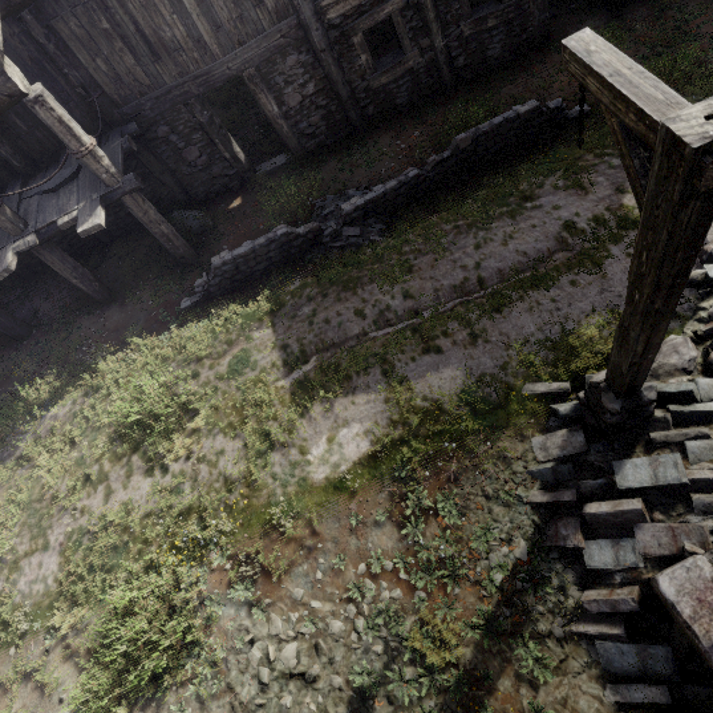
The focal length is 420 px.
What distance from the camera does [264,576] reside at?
21.3 feet

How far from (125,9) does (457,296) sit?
8443 mm

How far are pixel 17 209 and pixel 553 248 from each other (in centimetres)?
1113

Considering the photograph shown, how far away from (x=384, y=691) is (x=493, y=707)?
4.31ft

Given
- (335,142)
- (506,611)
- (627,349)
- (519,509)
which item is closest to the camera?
(627,349)

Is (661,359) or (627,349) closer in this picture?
(627,349)

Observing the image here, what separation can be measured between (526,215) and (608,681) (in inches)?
281

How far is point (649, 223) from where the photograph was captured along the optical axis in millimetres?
2708

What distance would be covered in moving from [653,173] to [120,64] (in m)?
10.5

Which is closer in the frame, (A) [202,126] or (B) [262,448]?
(B) [262,448]

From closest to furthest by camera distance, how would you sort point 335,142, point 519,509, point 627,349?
1. point 627,349
2. point 519,509
3. point 335,142

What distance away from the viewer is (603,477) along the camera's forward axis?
538 cm

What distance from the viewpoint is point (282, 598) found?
6.27 metres

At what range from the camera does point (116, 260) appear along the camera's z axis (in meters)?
11.5

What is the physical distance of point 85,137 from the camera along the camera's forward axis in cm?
792

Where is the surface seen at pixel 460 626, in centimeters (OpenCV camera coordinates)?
(132, 340, 539)

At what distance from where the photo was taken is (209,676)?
6017mm

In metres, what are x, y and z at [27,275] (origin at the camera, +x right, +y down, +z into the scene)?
(-9.00, -2.24, 11.98)

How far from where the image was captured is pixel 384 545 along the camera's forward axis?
6.17 meters

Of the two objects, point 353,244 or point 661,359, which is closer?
point 661,359

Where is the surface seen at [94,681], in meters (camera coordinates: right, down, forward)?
(-3.62, 4.51, 6.14)

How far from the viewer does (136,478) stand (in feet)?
25.9

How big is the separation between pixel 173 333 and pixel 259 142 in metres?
6.26
